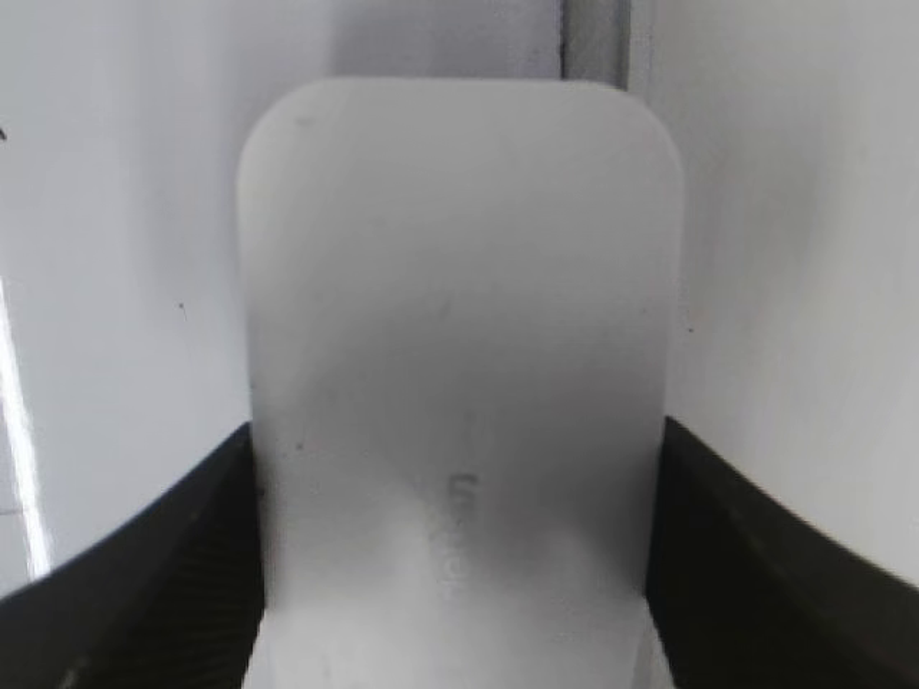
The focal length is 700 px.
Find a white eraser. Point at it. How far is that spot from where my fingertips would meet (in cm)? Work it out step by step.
Where the fingertips would meet: at (456, 465), depth ~ 12.1 cm
White eraser: at (460, 359), depth ~ 10.1 cm
Ahead = object depth - fingertip depth = 10.1 - 12.1 = -2.0 cm
Right of the fingertips ~ 0.1 cm
Down from the fingertips ~ -1.9 cm
Distance = sqrt(ahead**2 + right**2 + down**2) = sqrt((-2.0)**2 + 0.1**2 + (-1.9)**2) = 2.8 cm
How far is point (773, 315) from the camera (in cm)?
15.6
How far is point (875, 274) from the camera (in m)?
0.155
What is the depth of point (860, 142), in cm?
14.9
